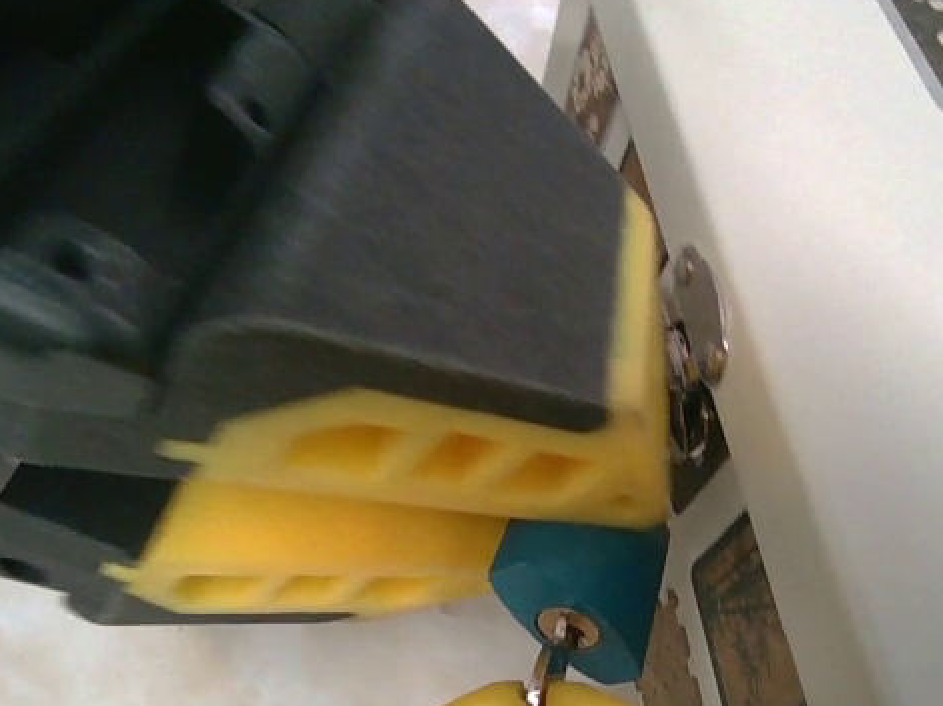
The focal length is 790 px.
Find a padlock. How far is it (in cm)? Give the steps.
Position in the image: (576, 572)
Edges: (501, 600), (655, 606)
Size in the image = √((655 - 501)² + (606 - 600)²) = 154 px
Real size ≈ 2.1 cm
Distance from the camera = focal length × real size / size in the image = 790 × 2.1 / 154 = 10.8 cm
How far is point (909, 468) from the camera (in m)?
0.091
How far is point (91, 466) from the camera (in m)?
0.063
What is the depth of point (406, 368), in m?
0.060
